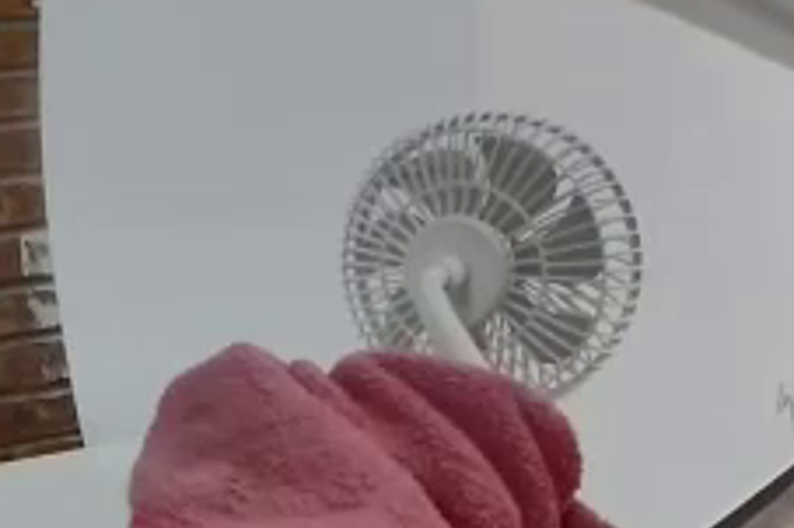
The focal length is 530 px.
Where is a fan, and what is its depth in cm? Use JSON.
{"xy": [487, 232], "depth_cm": 21.9}
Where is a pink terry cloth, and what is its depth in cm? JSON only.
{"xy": [372, 512], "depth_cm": 8.5}
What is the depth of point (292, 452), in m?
0.091
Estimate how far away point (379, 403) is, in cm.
10.4
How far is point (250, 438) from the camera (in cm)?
9.3
